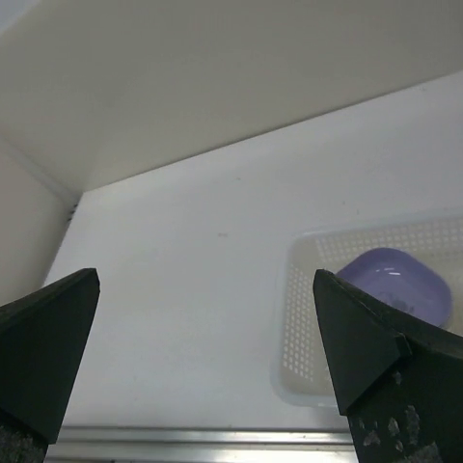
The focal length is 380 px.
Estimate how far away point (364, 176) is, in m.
0.741
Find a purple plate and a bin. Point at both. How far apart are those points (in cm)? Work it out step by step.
Purple plate: at (394, 280), depth ≈ 54.4 cm
Bin: at (308, 318), depth ≈ 58.5 cm
Gap across the image ≈ 13.2 cm
Depth gap = 58.5 - 54.4 = 4.1 cm
Distance = sqrt(gap across the image^2 + depth gap^2) = sqrt(13.2^2 + 4.1^2) = 13.8 cm
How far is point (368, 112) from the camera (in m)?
0.841
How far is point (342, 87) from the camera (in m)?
0.871
